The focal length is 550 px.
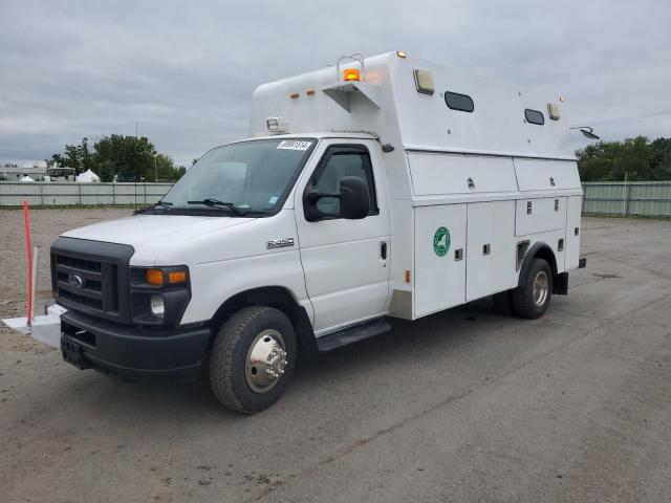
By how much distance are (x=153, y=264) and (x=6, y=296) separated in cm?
646

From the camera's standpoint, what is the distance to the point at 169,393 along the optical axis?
191 inches

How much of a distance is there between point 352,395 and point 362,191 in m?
1.77

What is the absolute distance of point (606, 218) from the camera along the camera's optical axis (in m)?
31.2

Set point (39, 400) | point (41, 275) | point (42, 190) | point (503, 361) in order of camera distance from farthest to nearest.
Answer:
point (42, 190)
point (41, 275)
point (503, 361)
point (39, 400)

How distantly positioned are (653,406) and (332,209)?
10.3 feet

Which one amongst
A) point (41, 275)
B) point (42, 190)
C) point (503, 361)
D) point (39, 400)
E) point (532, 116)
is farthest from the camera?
point (42, 190)

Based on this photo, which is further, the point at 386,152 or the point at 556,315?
the point at 556,315

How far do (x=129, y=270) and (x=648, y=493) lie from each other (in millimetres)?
3563

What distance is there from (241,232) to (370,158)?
67.2 inches

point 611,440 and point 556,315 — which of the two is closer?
point 611,440

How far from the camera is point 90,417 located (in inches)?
173

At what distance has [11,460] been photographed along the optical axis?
12.2 ft

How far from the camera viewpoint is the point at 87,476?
3.53 m

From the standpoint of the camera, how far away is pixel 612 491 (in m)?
3.31

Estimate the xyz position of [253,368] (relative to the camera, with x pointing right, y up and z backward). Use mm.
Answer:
(-638, -906, -4289)

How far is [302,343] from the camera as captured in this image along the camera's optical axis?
4801mm

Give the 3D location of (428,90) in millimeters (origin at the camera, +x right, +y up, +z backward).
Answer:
(955, 1657, -5699)

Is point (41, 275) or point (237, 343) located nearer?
point (237, 343)

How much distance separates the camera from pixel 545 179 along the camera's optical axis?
7566 mm

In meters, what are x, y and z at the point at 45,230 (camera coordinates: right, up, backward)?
(-10.55, 0.78, -20.14)

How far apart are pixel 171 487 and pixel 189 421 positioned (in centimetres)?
93

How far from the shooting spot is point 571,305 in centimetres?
840
